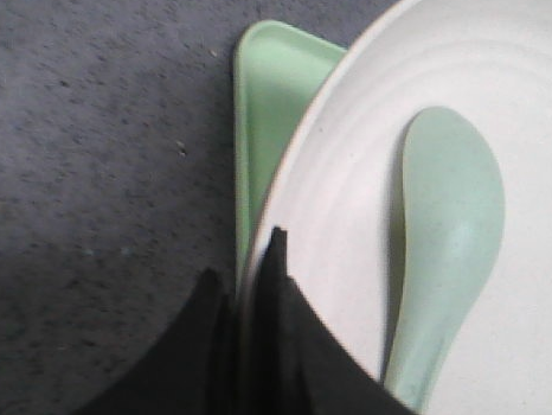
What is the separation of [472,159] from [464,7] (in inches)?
1.96

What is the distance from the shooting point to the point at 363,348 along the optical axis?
174mm

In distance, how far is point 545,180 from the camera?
0.706 ft

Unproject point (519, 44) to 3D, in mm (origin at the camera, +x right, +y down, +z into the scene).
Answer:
(81, -55, 197)

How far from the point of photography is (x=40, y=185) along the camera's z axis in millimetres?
234

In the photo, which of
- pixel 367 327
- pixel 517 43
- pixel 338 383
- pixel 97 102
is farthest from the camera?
pixel 97 102

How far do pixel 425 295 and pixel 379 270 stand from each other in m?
0.018

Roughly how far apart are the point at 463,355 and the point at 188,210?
13.9 centimetres

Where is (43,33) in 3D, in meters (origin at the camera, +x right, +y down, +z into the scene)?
(-0.104, -0.078, 0.254)

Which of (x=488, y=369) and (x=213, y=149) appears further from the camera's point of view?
(x=213, y=149)

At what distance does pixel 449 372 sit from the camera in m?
0.190

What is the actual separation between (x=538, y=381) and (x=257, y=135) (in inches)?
6.98

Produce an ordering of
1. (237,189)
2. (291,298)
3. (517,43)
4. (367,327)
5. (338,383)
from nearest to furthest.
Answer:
(338,383) → (291,298) → (367,327) → (517,43) → (237,189)

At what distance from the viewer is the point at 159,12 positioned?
302 millimetres

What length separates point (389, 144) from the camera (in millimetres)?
182

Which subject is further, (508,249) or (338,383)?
(508,249)

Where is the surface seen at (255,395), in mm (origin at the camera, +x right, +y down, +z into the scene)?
(-4, 35, 110)

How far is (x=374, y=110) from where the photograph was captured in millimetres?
173

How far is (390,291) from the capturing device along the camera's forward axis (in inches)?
7.20

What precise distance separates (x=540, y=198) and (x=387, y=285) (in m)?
0.074

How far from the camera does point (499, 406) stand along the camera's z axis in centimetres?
19.8

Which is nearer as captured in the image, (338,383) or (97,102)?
(338,383)

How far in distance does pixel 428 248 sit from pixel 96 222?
0.137m
